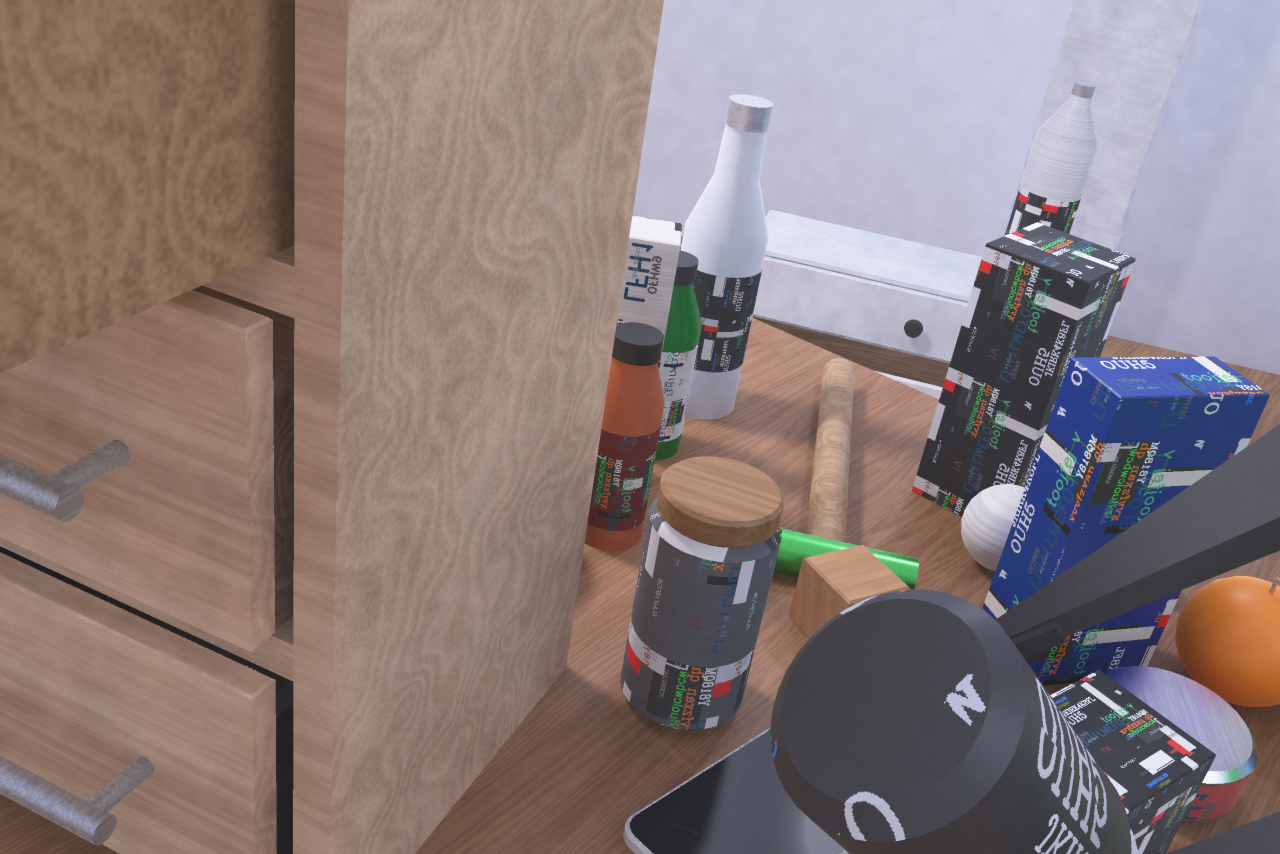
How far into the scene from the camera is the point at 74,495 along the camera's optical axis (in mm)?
360

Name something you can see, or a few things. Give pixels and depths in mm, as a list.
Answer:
- bottle (728, 256): 843 mm
- box (1017, 358): 777 mm

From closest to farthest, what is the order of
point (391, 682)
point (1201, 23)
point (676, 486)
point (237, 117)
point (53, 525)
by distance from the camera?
point (237, 117) → point (53, 525) → point (391, 682) → point (676, 486) → point (1201, 23)

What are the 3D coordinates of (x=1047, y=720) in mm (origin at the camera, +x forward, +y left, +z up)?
(281, -94, -68)

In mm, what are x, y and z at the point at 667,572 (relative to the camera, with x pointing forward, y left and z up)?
(575, -13, -69)

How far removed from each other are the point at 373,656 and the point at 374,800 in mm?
77

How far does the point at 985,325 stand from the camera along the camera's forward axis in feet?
2.574

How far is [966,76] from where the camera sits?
2947mm

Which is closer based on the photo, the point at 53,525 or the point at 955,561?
the point at 53,525

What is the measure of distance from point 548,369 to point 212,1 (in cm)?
22.4

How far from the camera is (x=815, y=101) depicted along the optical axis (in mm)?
3066

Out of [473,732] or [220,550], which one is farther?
[473,732]

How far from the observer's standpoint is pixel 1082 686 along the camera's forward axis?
574mm

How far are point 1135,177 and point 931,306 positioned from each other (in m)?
1.019

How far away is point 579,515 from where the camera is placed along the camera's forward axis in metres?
0.588

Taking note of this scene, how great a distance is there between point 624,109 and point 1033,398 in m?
0.408

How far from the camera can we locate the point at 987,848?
0.900 ft

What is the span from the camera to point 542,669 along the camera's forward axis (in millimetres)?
612
